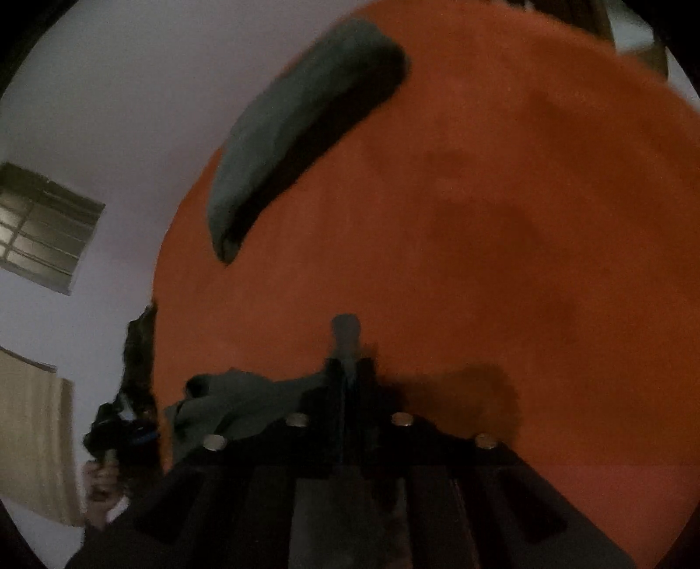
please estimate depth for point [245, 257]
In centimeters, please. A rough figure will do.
34 cm.
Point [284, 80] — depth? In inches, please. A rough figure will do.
12 in.
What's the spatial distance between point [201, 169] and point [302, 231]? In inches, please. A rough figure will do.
37 in.
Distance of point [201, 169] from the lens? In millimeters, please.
889 mm.
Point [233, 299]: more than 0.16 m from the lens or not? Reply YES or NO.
YES.
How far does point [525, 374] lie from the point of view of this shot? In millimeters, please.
105 mm.
